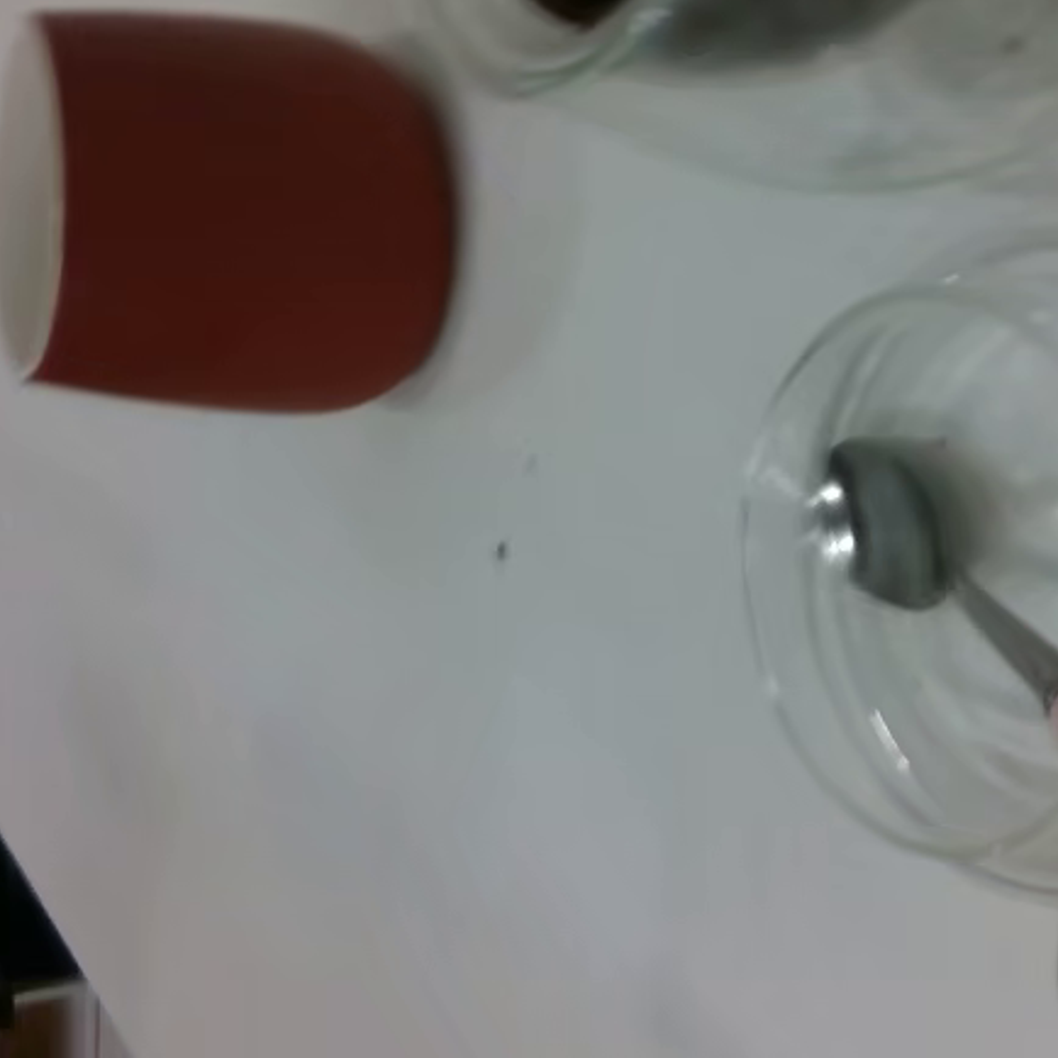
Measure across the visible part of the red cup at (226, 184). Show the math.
Real size ≈ 8.7 cm
Endpoints: (208, 405), (240, 22)
Size in pixels = √((240 - 208)² + (405 - 22)²) = 384 px
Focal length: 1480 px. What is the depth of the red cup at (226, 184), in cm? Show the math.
Distance from the camera = focal length × real size / size in pixels = 1480 × 8.7 / 384 = 33.5 cm
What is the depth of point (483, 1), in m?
0.328
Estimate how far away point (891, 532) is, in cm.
22.4
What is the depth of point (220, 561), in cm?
48.8
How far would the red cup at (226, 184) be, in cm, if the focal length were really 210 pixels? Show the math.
Distance from the camera = focal length × real size / size in pixels = 210 × 8.7 / 384 = 4.8 cm
